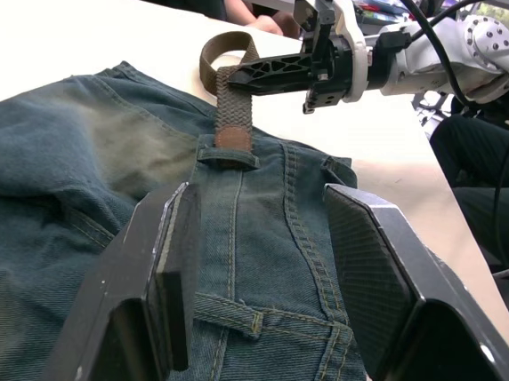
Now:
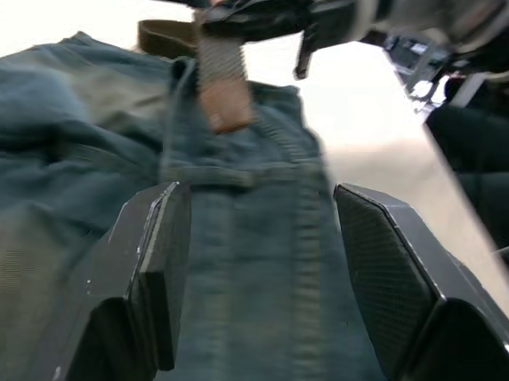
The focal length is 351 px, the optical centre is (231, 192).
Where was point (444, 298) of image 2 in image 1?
on the gripper
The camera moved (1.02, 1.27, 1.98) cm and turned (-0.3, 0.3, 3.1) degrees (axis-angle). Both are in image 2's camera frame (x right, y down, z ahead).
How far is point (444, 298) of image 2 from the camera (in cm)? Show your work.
Match in image 1: it moves with the camera, so can't triangulate
Depth by eye ≈ 5.5 cm
